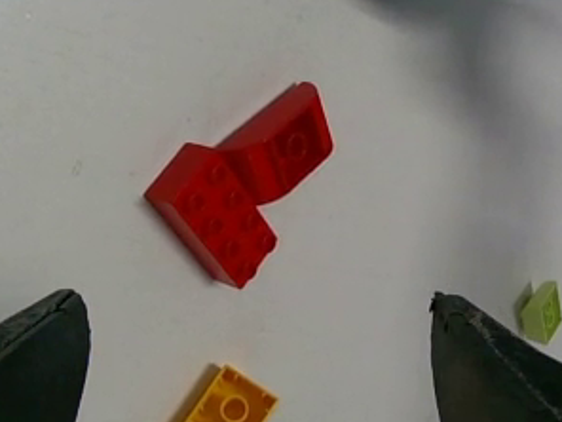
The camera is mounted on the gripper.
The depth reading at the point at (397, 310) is 48.5 cm.
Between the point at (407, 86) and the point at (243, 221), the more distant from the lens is the point at (407, 86).
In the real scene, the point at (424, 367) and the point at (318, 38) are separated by 26.1 cm, point to point.
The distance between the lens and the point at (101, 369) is 31.9 cm.
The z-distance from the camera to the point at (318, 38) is 37.9 cm.
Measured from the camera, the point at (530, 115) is 57.2 cm away.
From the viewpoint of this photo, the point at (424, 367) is 52.6 cm away.
